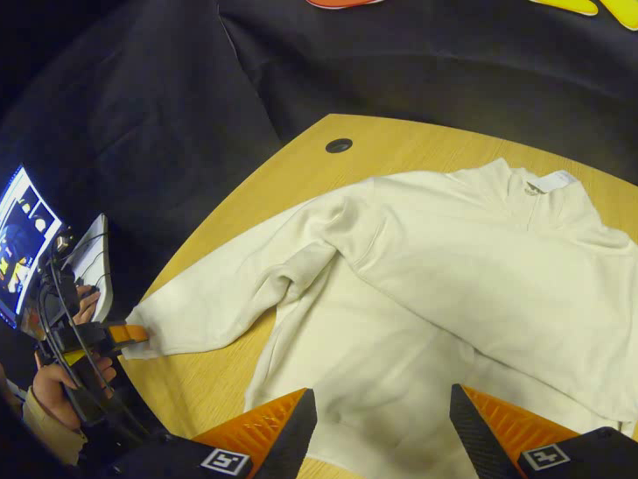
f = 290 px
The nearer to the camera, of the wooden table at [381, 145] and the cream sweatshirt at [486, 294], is the cream sweatshirt.
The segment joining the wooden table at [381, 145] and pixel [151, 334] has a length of 57.9 centimeters.
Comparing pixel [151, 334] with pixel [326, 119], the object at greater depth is pixel [326, 119].
